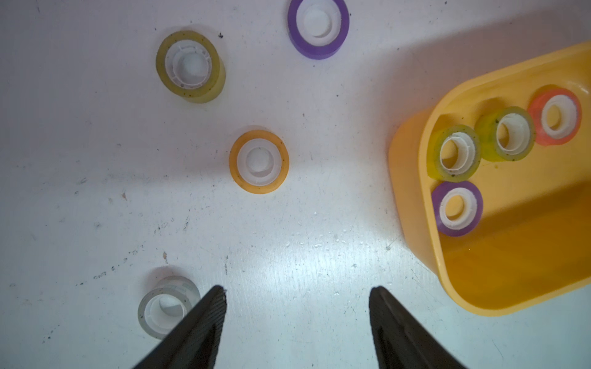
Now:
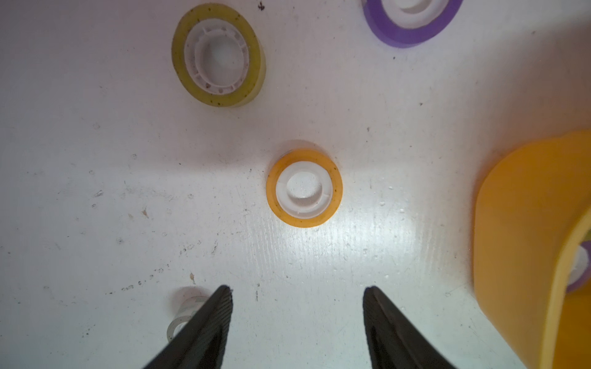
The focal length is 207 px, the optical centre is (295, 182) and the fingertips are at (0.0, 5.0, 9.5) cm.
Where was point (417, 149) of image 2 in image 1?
[340, 127]
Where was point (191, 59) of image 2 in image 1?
[170, 67]
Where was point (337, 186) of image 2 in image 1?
[285, 157]
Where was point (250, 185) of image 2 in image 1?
[217, 163]
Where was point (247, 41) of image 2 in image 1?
[210, 53]
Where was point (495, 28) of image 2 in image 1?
[374, 46]
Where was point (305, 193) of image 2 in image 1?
[260, 164]
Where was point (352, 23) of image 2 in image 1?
[283, 45]
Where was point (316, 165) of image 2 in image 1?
[267, 141]
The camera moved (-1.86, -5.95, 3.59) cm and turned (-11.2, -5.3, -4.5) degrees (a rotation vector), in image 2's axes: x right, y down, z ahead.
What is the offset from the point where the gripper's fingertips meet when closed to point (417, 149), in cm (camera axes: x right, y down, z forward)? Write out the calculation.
Same point in image 1: (340, 127)
Lens distortion: small
With the camera's turn undone = (340, 127) rotated by (11.2, 5.3, 4.5) degrees = (371, 84)
Parallax in y = 84 - 149 = -65 px
Pixels from centre = 84 - 182 = -98 px
Depth = (focal length × move down - pixels from centre × move ahead) / parallax = (207 × (-5.95) - (-98) × 3.59) / (-65) = (-1231.65 - (-351.82)) / (-65) = -879.83 / (-65) = 13.5 cm
Right of the camera ≈ 7.9 cm
Down from the camera ≈ -2.0 cm
From the fingertips = (right, down, depth) - fingertips = (7.9, -2.0, 13.5) - (0.0, 5.0, 9.5) = (7.9, -7.0, 4.0) cm
Between the fingers? no
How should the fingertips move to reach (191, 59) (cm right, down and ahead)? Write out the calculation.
Same point in image 1: (170, 67)
Lens distortion: small
With the camera's turn undone = (170, 67) rotated by (11.2, 5.3, 4.5) degrees = (191, 5)
Parallax in y = 5 - 59 = -54 px
Pixels from centre = 5 - 182 = -177 px
Depth = (focal length × move down - pixels from centre × move ahead) / parallax = (207 × (-5.95) - (-177) × 3.59) / (-54) = (-1231.65 - (-635.43)) / (-54) = -596.22 / (-54) = 11.0 cm
Right of the camera ≈ -5.5 cm
Down from the camera ≈ -6.1 cm
From the fingertips = (right, down, depth) - fingertips = (-5.5, -6.1, 11.0) - (0.0, 5.0, 9.5) = (-5.5, -11.1, 1.5) cm
Between the fingers? no
